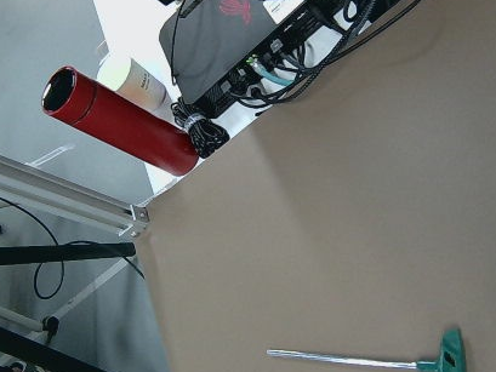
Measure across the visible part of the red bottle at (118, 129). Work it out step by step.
Actual size ~ 6.0 cm
Edge pixels: (111, 145), (132, 103)
Apparent size = sqrt((132 - 111)**2 + (145 - 103)**2) = 47 px
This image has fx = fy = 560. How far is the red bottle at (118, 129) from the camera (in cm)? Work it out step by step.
Distance from the camera = focal length * actual size / apparent size = 560 * 6.0 / 47 = 71.5 cm
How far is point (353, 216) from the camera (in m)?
0.560
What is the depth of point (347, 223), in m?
0.561
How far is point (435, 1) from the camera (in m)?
0.585
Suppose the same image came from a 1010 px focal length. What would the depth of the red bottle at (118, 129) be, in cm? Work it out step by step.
Distance from the camera = focal length * actual size / apparent size = 1010 * 6.0 / 47 = 128.9 cm
